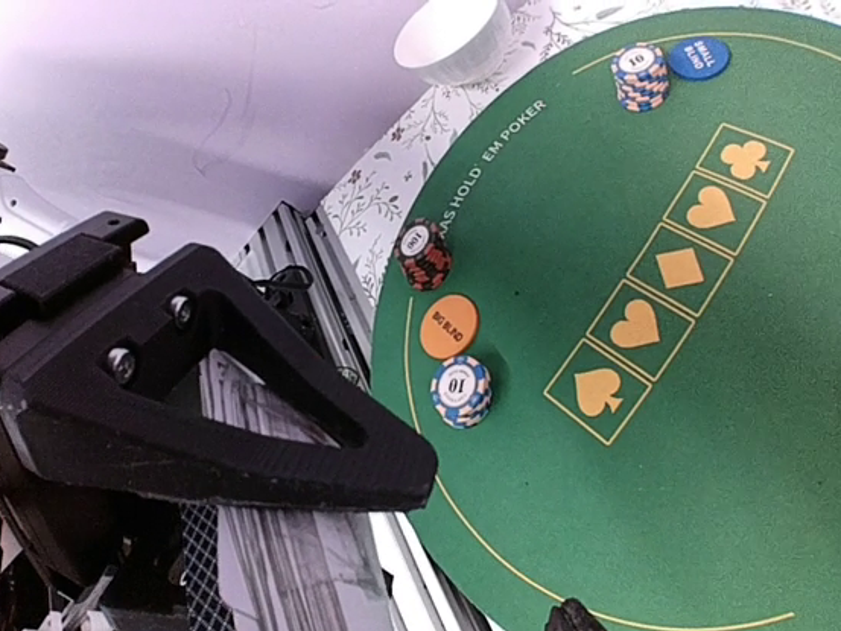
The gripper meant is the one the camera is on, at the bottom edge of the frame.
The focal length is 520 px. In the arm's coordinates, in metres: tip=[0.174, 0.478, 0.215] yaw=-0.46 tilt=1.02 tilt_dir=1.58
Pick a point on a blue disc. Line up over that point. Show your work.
Blue disc: pixel (697, 60)
Going straight down, the gripper lands at: (424, 626)
Offset right in the picture ≈ 0.122 m
Offset up in the picture ≈ 0.332 m
Picture right, in the arm's axes = (cos(yaw), sin(yaw)) = (cos(-0.46), sin(-0.46)) = (0.896, -0.444)
Picture up, in the arm's axes = (-sin(yaw), cos(yaw)) = (0.444, 0.896)
Move = offset right · picture right + offset up · picture up = 0.122 · (0.896, -0.444) + 0.332 · (0.444, 0.896) = (0.257, 0.243) m
New position = tip + move = (0.174, 0.478) + (0.257, 0.243) = (0.431, 0.721) m
Length of the move = √(0.257² + 0.243²) = 0.354 m
Lined up before the move (within 0.02 m)? 0.354 ≥ 0.02, so no
